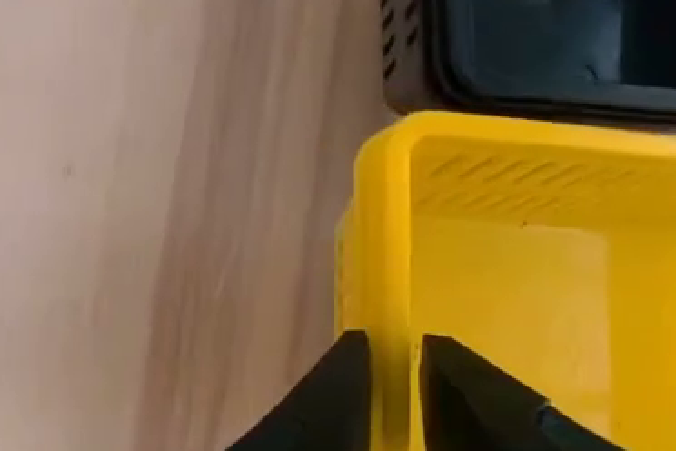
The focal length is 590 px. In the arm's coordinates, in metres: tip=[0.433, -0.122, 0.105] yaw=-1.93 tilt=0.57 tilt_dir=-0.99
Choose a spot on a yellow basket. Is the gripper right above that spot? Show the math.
Yellow basket: pixel (640, 320)
Where the gripper would land: (403, 350)
Offset right in the picture ≈ 0.114 m
Offset up in the picture ≈ 0.002 m
Picture right, in the arm's axes = (cos(yaw), sin(yaw)) = (cos(-1.93), sin(-1.93)) = (-0.352, -0.936)
Picture up, in the arm's axes = (-sin(yaw), cos(yaw)) = (0.936, -0.352)
Move = offset right × picture right + offset up × picture up = 0.114 × (-0.352, -0.936) + 0.002 × (0.936, -0.352) = (-0.038, -0.107) m
New position = tip + move = (0.433, -0.122) + (-0.038, -0.107) = (0.395, -0.229) m
Length of the move = √((-0.038)² + (-0.107)²) = 0.114 m
Lined up (within 0.02 m)? 0.114 ≥ 0.02, so no
